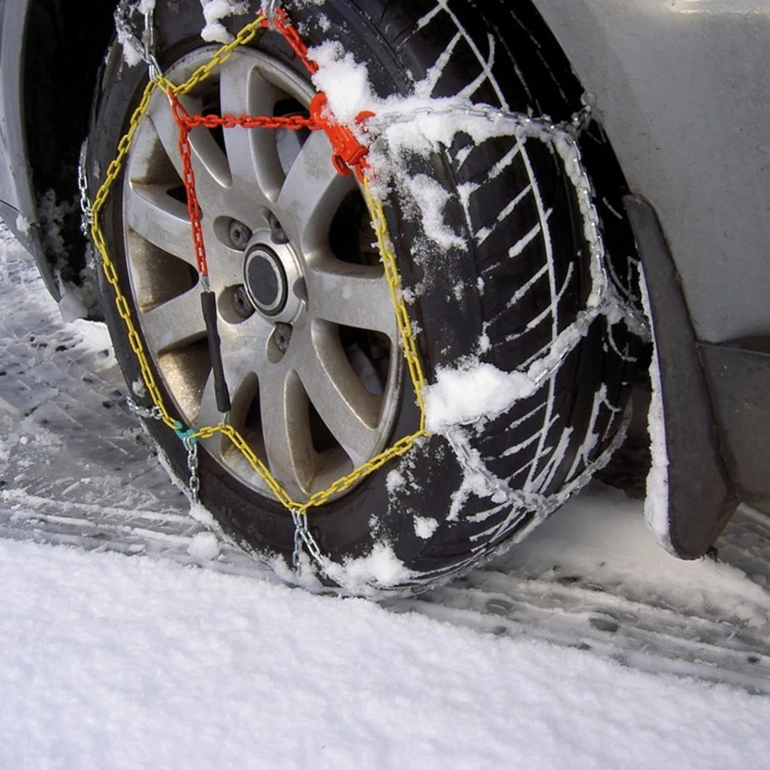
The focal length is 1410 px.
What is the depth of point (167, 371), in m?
1.599
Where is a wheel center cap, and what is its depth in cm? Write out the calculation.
Pixel: (265, 280)
Edge pixels: (258, 245), (274, 315)
Size in pixels = √((274 − 258)² + (315 − 245)²) = 72 px
Real size ≈ 7.2 cm
Depth = focal length × real size ÷ size in pixels = 1410 × 7.2 ÷ 72 = 141.0 cm
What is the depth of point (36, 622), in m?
1.450
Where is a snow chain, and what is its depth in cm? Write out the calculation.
Pixel: (202, 266)
Edge pixels: (148, 17), (320, 556)
Size in pixels = √((320 − 148)² + (556 − 17)²) = 566 px
Real size ≈ 57.2 cm
Depth = focal length × real size ÷ size in pixels = 1410 × 57.2 ÷ 566 = 142.5 cm
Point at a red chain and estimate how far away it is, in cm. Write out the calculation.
Pixel: (292, 122)
Edge pixels: (185, 184), (326, 99)
Size in pixels = √((326 − 185)² + (184 − 99)²) = 165 px
Real size ≈ 14.9 cm
Depth = focal length × real size ÷ size in pixels = 1410 × 14.9 ÷ 165 = 127.3 cm
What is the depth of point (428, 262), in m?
1.238
